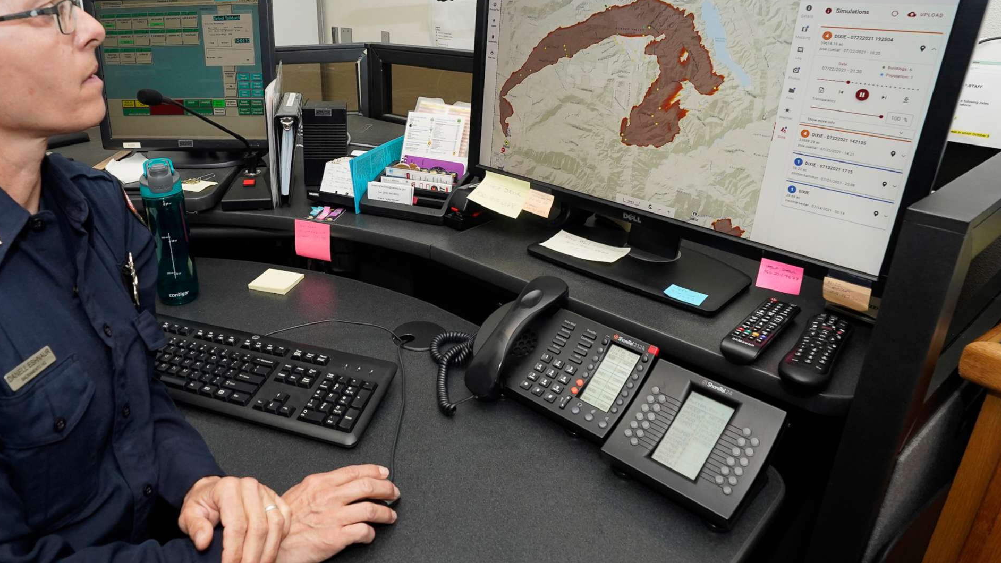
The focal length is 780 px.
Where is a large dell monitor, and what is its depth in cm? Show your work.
Location: (737, 69)
Edges: (481, 127), (985, 7)
Size in the image = √((985 - 481)² + (127 - 7)²) = 518 px
Physical size ≈ 58.5 cm
Distance = focal length × physical size / size in the image = 780 × 58.5 / 518 = 88.1 cm
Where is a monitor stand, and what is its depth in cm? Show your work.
Location: (655, 266)
Edges: (531, 244), (743, 288)
Size in the image = √((743 - 531)² + (288 - 244)²) = 217 px
Physical size ≈ 28.7 cm
Distance = focal length × physical size / size in the image = 780 × 28.7 / 217 = 103.2 cm
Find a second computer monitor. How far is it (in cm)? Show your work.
Location: (185, 64)
Edges: (99, 62), (273, 65)
Size in the image = √((273 - 99)² + (65 - 62)²) = 174 px
Physical size ≈ 33.8 cm
Distance = focal length × physical size / size in the image = 780 × 33.8 / 174 = 151.5 cm
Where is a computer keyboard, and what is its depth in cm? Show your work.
Location: (273, 380)
Edges: (155, 356), (378, 402)
Size in the image = √((378 - 155)² + (402 - 356)²) = 228 px
Physical size ≈ 29.0 cm
Distance = focal length × physical size / size in the image = 780 × 29.0 / 228 = 99.2 cm
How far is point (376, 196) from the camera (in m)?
1.305
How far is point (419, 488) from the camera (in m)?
0.843
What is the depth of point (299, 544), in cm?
76.9
